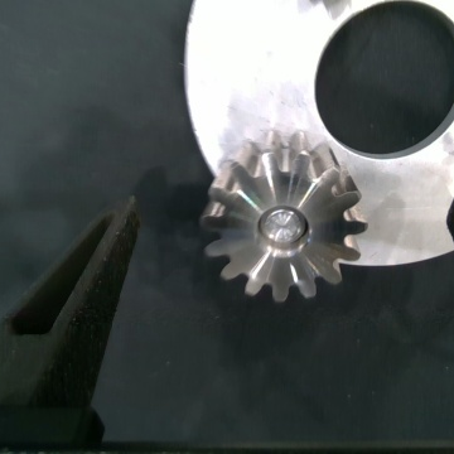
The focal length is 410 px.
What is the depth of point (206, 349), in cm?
19.6
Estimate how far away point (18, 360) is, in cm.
7.1
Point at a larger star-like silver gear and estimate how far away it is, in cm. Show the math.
Pixel: (284, 232)
Opposite edges: (228, 256), (349, 175)
Apparent span = √((349 − 228)² + (256 − 175)²) = 146 px
True span ≈ 4.2 cm
Distance from the camera = focal length × true span ÷ apparent span = 410 × 4.2 ÷ 146 = 11.8 cm
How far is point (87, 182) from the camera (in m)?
0.17
